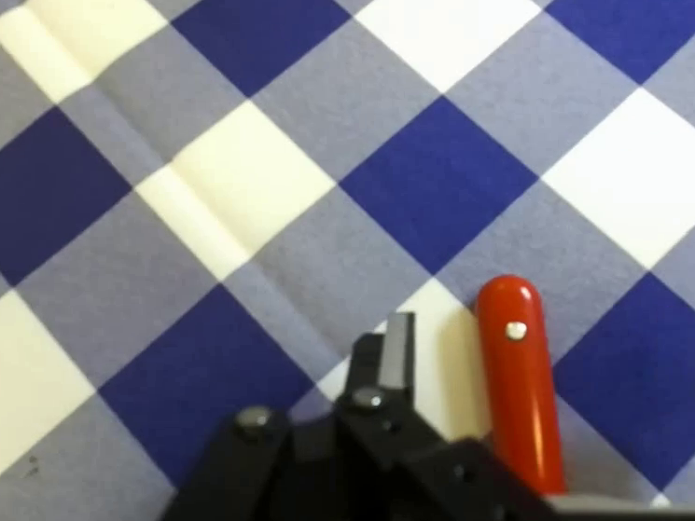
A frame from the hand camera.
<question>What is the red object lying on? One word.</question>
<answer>Tablecloth</answer>
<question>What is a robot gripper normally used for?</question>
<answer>Grasping and moving objects</answer>
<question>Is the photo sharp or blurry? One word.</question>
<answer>Blurry</answer>
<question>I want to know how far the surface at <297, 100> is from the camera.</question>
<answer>8.6 inches</answer>
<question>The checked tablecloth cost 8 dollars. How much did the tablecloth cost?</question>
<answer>8 dollars</answer>
